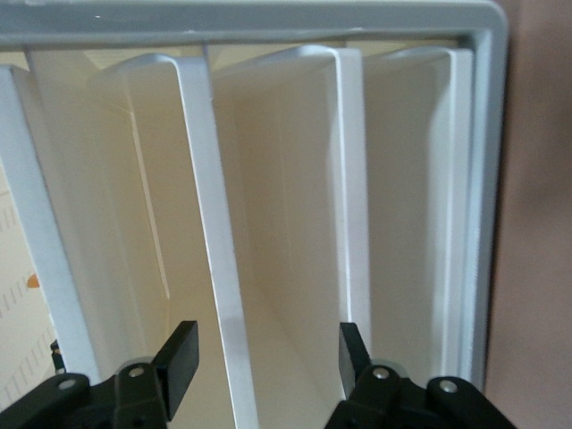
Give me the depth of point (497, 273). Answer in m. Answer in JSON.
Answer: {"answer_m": 0.203}
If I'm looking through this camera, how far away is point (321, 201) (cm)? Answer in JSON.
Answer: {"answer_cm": 20.1}
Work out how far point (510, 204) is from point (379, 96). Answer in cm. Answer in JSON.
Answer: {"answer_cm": 10.2}
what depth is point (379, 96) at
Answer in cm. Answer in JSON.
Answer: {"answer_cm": 22.6}
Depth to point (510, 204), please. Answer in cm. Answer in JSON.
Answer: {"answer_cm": 18.8}
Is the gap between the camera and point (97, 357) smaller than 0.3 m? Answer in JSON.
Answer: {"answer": true}
